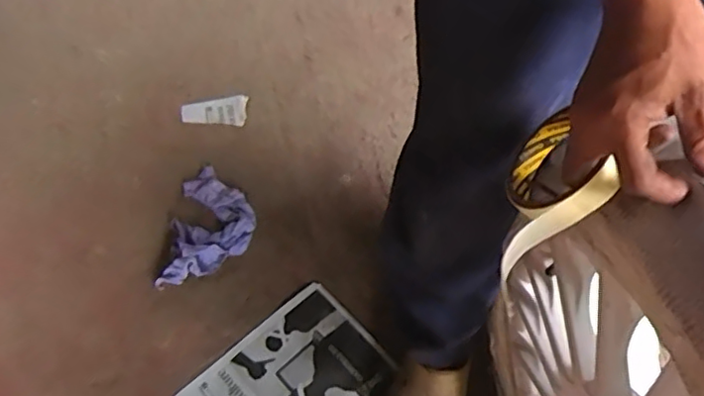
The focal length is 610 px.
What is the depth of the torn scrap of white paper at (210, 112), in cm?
116.8
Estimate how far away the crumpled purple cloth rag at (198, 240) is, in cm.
101.0
